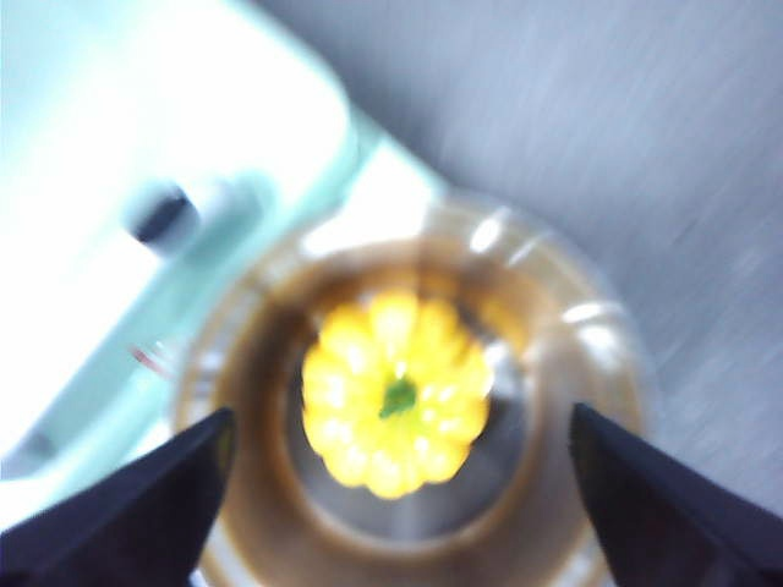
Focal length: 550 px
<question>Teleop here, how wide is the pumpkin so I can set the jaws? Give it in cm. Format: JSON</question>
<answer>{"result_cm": 7}</answer>
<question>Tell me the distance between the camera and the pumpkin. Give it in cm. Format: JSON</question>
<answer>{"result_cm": 21}</answer>
